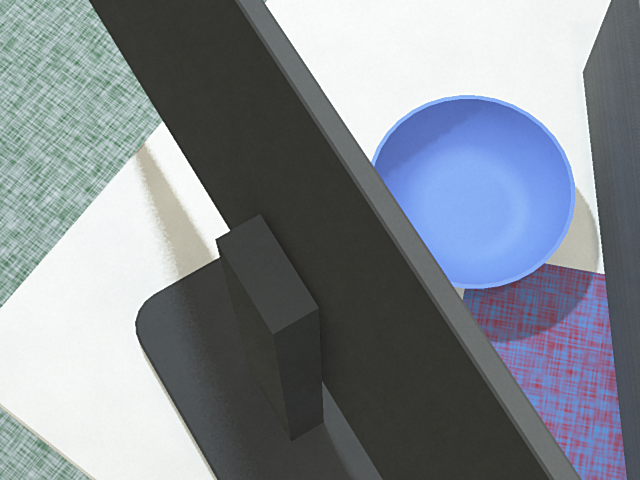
Prompt: Camera distance of the bowl at pixel (479, 187)?
(A) 92.7 cm
(B) 43.7 cm
Response: A

Prompt: Camera distance of the surface at (625, 450)?
(A) 86.2 cm
(B) 48.5 cm
(C) 27.3 cm
Response: A

Prompt: Camera distance of the surface at (242, 431)?
(A) 86.5 cm
(B) 139.5 cm
Response: A

Prompt: Camera distance of the surface at (304, 241)?
(A) 86.0 cm
(B) 55.8 cm
Response: B

Prompt: Camera distance of the surface at (321, 401)?
(A) 123.7 cm
(B) 80.3 cm
Response: B

Prompt: Camera distance of the surface at (138, 55)?
(A) 19.9 cm
(B) 75.8 cm
(C) 147.9 cm
(D) 38.9 cm
Response: B

